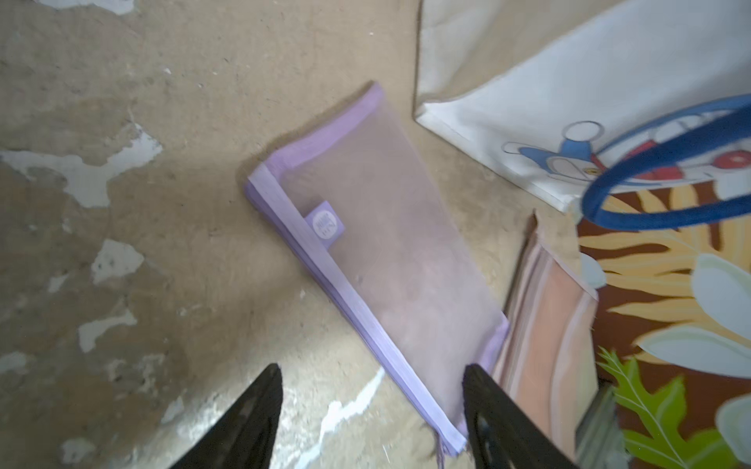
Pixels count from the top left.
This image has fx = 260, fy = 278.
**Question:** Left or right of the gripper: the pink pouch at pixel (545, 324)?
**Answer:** right

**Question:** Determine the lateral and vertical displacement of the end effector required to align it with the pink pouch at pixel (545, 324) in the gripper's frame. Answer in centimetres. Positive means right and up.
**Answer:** 18, -12

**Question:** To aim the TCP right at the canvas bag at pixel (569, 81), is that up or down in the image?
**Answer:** up

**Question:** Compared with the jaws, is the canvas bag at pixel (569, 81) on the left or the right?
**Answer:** right

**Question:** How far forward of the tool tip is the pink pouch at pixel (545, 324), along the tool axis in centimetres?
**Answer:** 14

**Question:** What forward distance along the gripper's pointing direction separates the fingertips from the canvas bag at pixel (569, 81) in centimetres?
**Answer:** 12

